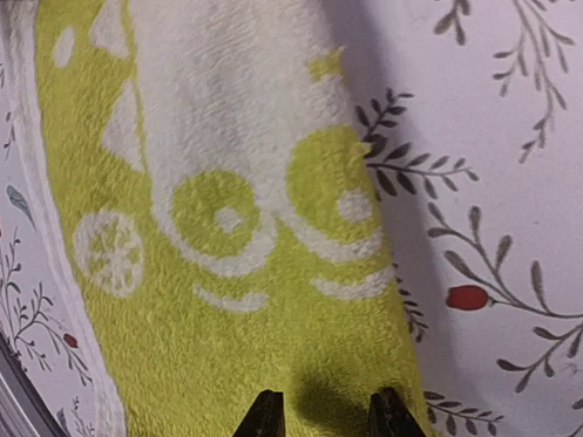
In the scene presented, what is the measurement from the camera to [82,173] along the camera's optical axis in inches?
4.88

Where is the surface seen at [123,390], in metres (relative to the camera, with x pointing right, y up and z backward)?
(-0.066, -0.067, -0.137)

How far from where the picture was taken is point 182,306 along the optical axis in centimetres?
11.6

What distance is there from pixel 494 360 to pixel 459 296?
0.84 inches

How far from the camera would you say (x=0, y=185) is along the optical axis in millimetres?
167

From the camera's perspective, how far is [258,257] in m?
0.102

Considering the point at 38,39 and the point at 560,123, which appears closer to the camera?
the point at 560,123

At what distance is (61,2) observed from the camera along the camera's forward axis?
117mm

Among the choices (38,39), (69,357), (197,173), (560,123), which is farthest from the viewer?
(69,357)

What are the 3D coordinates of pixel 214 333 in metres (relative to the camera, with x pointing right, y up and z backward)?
(-0.023, -0.034, -0.113)

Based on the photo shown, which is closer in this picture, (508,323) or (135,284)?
(508,323)

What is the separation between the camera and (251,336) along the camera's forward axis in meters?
0.108

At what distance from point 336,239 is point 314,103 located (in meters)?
0.032

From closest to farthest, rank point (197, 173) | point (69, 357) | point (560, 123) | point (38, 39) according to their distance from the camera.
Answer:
point (560, 123) → point (197, 173) → point (38, 39) → point (69, 357)

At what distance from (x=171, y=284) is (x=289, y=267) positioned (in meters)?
0.040

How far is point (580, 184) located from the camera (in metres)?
0.076

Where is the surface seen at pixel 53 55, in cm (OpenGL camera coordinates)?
(-9.0, 5.9, -12.3)

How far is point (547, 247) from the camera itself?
0.270ft

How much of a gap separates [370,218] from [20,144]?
156 mm

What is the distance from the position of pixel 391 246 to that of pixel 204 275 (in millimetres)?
52

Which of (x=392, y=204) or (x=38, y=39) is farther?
(x=38, y=39)

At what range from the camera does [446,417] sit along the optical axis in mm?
100

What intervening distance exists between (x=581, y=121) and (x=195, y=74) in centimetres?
9.7
